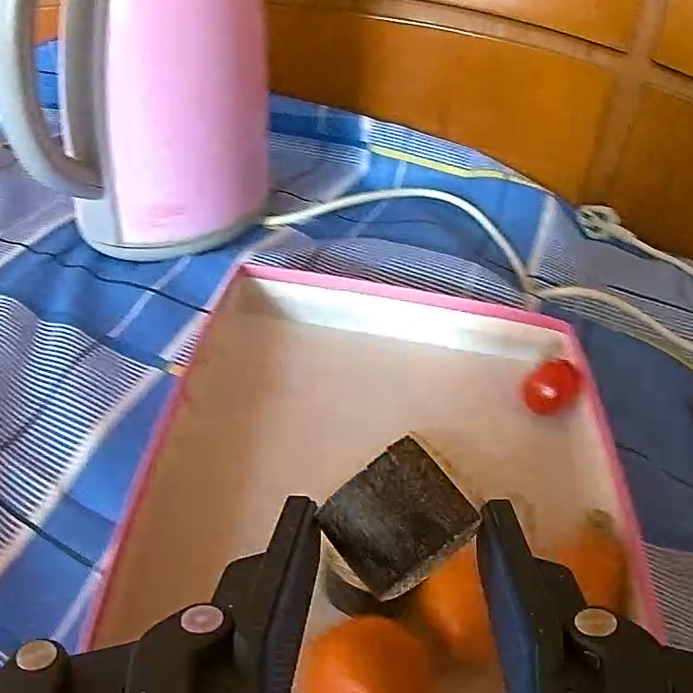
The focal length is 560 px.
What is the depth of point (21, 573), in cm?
16.7
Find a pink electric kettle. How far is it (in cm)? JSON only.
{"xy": [144, 67], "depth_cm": 24.9}
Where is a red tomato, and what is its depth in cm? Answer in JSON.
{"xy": [550, 386], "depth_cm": 26.8}
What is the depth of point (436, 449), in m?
0.252
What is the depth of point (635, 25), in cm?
36.0
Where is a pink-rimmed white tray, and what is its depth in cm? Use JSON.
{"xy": [308, 359], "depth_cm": 27.9}
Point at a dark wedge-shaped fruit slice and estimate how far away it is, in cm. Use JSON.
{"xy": [401, 520], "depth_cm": 10.0}
